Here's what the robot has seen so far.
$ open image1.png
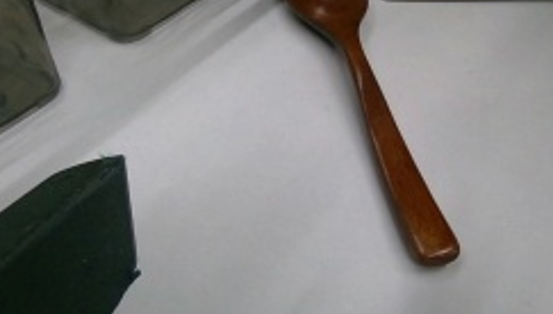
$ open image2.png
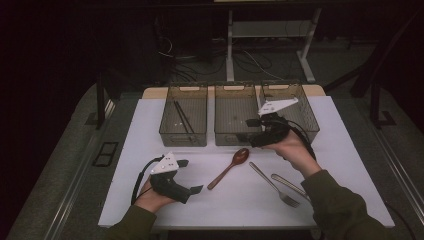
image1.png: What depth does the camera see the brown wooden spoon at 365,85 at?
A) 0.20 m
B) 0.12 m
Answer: A
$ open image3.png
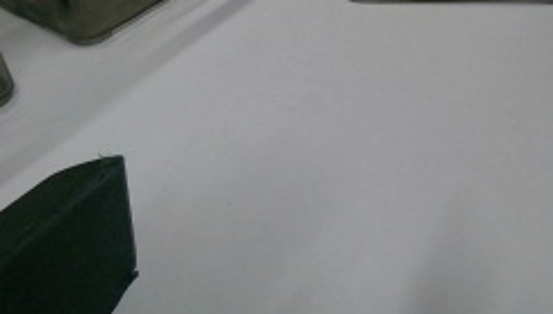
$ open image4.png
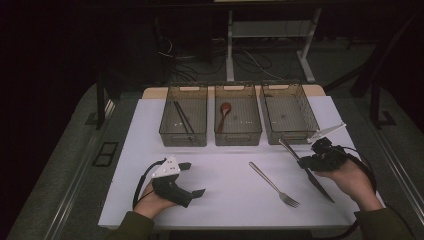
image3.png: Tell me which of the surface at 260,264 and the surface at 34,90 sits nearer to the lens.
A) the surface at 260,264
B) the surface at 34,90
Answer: A
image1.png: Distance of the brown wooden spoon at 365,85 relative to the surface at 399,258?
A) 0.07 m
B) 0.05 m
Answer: A
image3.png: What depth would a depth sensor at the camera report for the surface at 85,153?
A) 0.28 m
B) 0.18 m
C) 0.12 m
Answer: B
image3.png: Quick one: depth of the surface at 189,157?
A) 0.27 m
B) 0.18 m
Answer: B
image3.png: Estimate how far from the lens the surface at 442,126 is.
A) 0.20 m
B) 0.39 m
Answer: A
